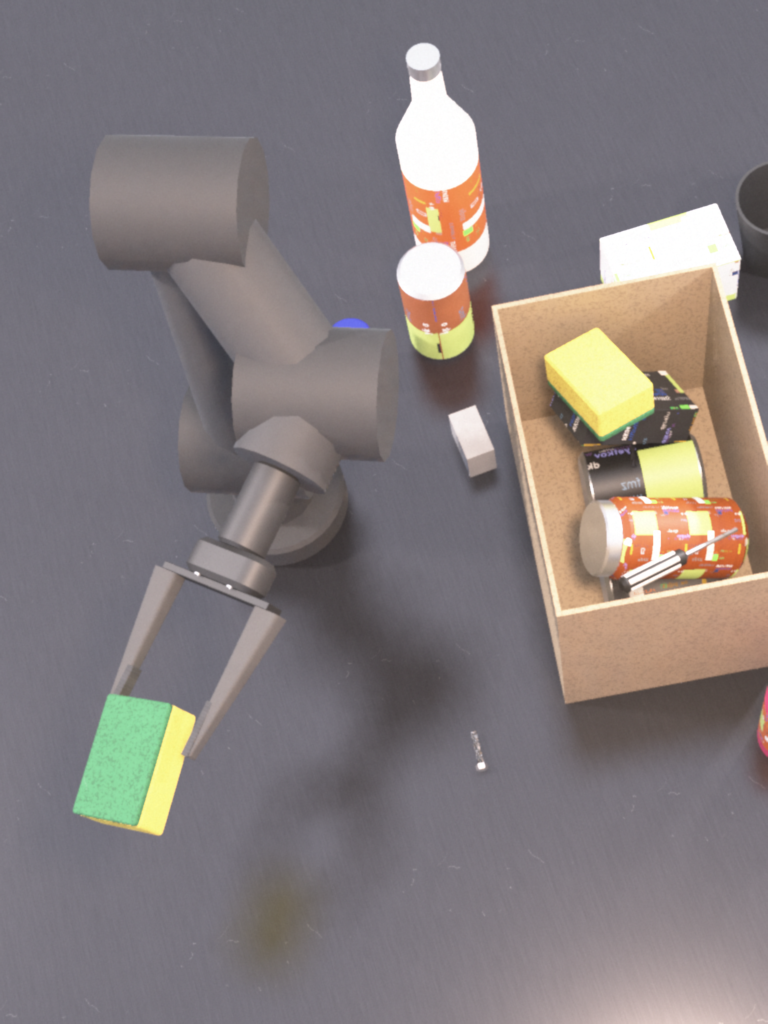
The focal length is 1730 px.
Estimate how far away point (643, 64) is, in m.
1.89
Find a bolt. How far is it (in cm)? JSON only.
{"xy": [478, 752], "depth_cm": 158.1}
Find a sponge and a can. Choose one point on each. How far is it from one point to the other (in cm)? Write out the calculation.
Sponge: pixel (134, 764), depth ≈ 129.1 cm
Can: pixel (436, 300), depth ≈ 166.1 cm
Gap in the image plane ≈ 45.7 cm
Depth gap = 166.1 - 129.1 = 37.0 cm
Total distance = √(gap in the image plane² + depth gap²) = √(45.7² + 37.0²) = 58.8 cm
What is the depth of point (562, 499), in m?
1.68
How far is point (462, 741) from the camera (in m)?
1.59
